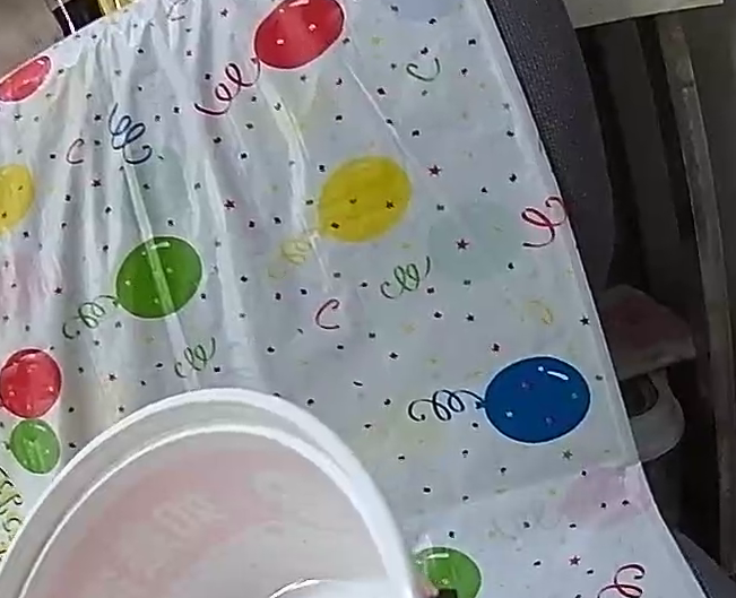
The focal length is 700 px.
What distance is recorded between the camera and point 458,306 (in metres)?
0.352

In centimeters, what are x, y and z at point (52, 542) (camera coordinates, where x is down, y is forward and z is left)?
(6.7, 18.2, 9.5)

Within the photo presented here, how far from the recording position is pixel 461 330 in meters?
0.353

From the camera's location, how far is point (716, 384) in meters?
0.518

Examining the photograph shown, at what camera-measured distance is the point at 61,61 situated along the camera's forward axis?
1.243 ft

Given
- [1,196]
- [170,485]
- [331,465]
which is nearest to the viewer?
[331,465]

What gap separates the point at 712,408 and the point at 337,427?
347 mm

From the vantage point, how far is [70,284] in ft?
1.230

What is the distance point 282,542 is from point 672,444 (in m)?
0.479

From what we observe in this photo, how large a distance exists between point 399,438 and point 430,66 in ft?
0.642

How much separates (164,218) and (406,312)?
14.2 centimetres

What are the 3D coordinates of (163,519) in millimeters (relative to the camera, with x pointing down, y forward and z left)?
(61, 186, 59)

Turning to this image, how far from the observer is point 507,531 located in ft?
1.135

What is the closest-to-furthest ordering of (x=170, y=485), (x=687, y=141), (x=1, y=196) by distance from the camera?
1. (x=170, y=485)
2. (x=1, y=196)
3. (x=687, y=141)

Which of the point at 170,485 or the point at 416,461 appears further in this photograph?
the point at 416,461

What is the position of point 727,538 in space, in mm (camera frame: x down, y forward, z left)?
(214, 567, -343)

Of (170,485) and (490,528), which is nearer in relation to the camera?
(170,485)

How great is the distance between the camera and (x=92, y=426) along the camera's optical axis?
0.380 meters

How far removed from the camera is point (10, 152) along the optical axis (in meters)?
0.375

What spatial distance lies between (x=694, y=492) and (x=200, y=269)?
19.76 inches

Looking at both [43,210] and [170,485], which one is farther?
[43,210]

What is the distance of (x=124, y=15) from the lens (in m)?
0.379

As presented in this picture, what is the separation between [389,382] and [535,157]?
13.8 cm
